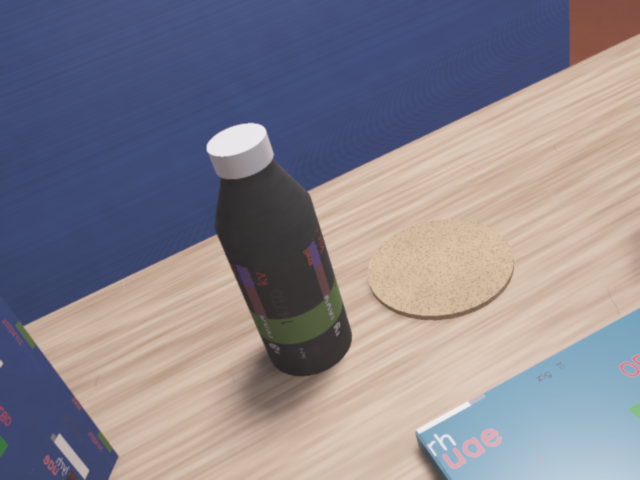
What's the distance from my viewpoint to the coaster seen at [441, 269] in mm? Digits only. 417
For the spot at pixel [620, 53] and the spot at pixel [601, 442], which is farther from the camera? spot at pixel [620, 53]
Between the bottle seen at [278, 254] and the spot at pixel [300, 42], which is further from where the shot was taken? spot at pixel [300, 42]
